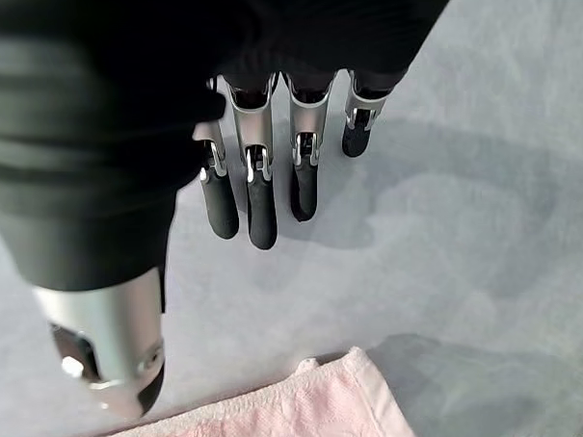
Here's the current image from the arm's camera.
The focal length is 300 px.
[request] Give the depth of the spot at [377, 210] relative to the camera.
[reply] ~215 mm.
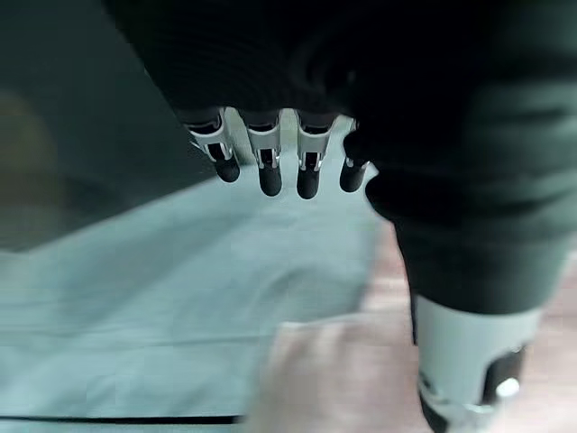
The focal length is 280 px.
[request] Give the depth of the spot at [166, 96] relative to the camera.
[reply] ~94 mm.
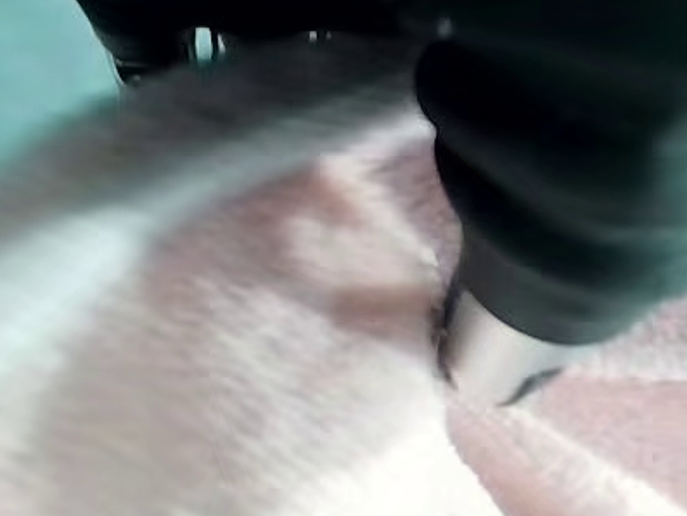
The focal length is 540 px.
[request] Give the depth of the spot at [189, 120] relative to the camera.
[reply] ~129 mm.
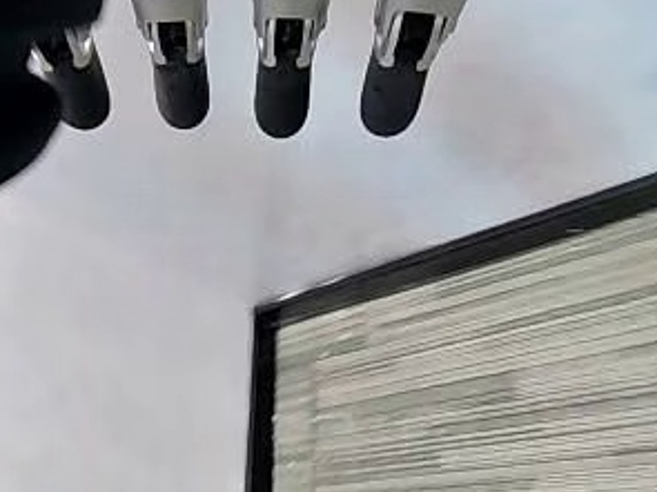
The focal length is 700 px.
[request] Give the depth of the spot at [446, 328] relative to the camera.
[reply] ~853 mm.
